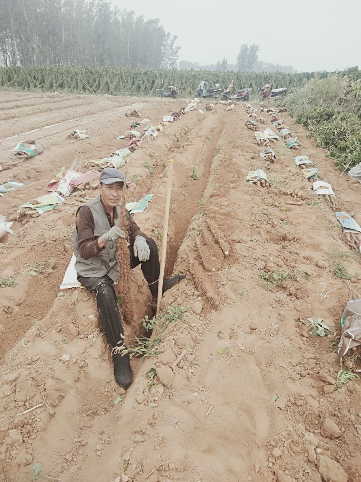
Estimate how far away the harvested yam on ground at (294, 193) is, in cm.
510.5
